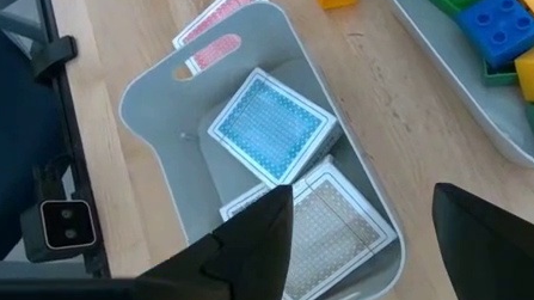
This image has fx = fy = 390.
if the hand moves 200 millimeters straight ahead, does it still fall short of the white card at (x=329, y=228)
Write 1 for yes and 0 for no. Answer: 0
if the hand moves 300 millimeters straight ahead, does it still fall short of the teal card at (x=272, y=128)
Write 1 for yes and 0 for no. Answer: 0
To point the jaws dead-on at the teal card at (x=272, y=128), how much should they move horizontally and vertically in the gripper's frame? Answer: left: 1.9 inches; down: 1.6 inches
